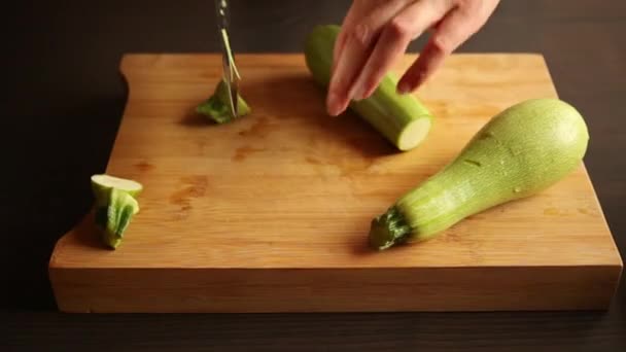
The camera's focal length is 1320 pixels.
[request] Report the depth value at the whole green zucchini at 490,171.
A: 879mm
B: 1799mm
[reply] A
[request] Is the zucchini stem at 389,230 nearer than 590mm to the camera or not?
A: No
B: Yes
[reply] A
[request] Out of pixel 282,61 and pixel 278,206, which one is the farther away?
A: pixel 278,206
B: pixel 282,61
[reply] B
